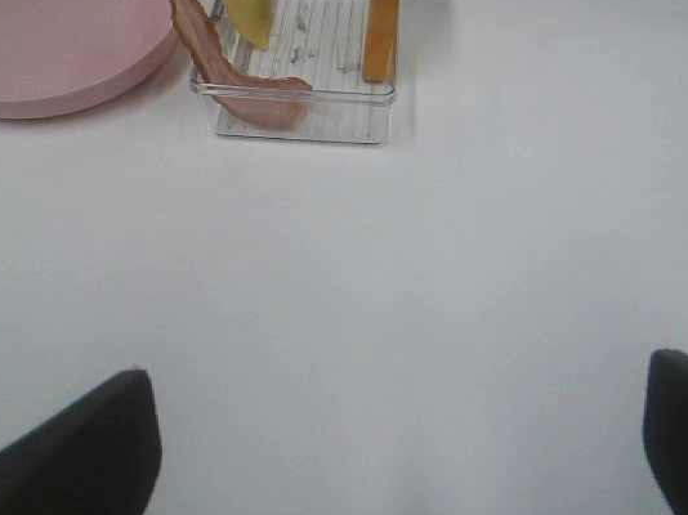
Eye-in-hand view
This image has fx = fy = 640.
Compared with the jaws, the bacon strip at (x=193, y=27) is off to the left.
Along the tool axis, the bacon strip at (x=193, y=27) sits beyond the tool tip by 13.1 in.
